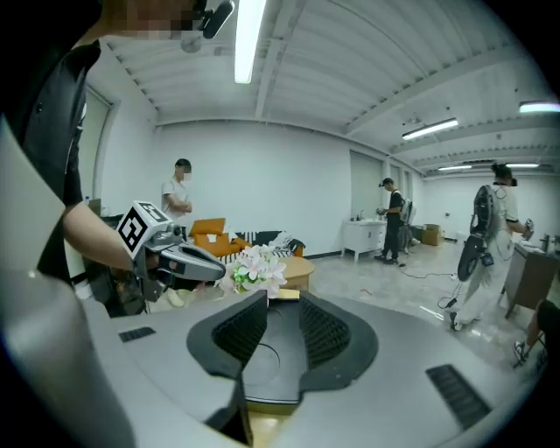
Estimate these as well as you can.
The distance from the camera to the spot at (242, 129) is 208cm.
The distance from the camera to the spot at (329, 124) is 228cm.
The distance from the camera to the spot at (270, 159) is 227cm.
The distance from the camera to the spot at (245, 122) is 207cm.
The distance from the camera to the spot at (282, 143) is 229cm.
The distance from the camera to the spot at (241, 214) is 225cm.
